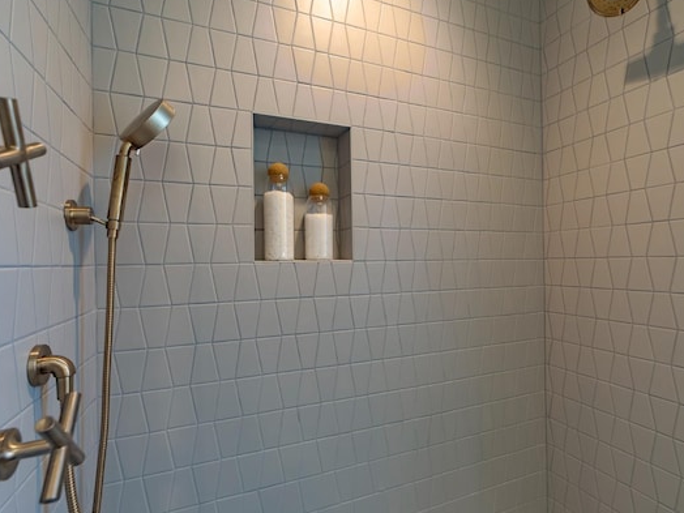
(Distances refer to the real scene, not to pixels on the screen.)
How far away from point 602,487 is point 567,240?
794mm

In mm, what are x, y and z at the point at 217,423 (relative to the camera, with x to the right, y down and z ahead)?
(-308, 414, 912)

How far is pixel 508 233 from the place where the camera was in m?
1.27

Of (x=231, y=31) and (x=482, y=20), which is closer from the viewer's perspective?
(x=231, y=31)

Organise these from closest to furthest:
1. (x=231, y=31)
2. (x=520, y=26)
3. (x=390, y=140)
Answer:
(x=231, y=31)
(x=390, y=140)
(x=520, y=26)

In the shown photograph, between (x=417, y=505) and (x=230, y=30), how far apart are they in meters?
1.44

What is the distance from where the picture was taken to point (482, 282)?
1.23 metres

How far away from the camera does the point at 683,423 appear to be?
0.95 meters

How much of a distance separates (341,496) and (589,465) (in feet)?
2.70

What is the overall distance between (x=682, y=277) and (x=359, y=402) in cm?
92

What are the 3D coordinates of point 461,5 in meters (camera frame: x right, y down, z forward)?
(0.39, -0.82, 1.19)

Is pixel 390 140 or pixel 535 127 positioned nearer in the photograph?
pixel 390 140

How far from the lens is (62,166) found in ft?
2.15

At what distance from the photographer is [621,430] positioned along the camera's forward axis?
1088 mm

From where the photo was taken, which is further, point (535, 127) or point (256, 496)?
point (535, 127)

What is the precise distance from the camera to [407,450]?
3.66 feet

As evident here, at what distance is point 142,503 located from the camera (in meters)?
0.85

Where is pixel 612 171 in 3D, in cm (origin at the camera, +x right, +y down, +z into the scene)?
(83, -26, 111)

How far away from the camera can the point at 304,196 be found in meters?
1.10

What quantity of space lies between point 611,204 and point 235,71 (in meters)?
1.15

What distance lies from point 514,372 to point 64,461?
1.31 m

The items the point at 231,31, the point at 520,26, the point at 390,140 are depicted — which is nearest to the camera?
the point at 231,31

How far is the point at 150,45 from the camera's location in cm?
86
